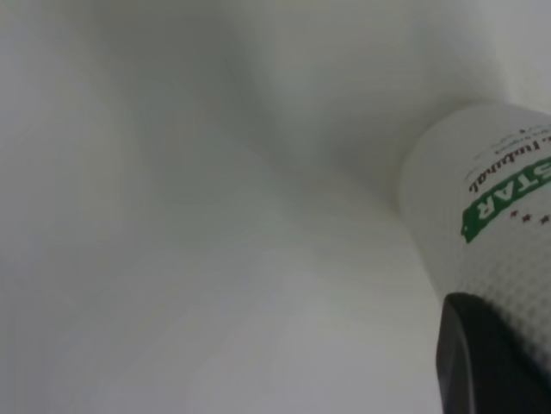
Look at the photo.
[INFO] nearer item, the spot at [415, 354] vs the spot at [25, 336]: the spot at [25, 336]
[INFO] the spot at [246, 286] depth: 244 millimetres
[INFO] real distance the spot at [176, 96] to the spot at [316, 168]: 68 millimetres
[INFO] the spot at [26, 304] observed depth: 226 millimetres
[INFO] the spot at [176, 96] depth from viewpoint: 215 millimetres
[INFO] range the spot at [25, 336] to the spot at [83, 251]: 46 millimetres
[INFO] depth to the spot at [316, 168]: 235 millimetres
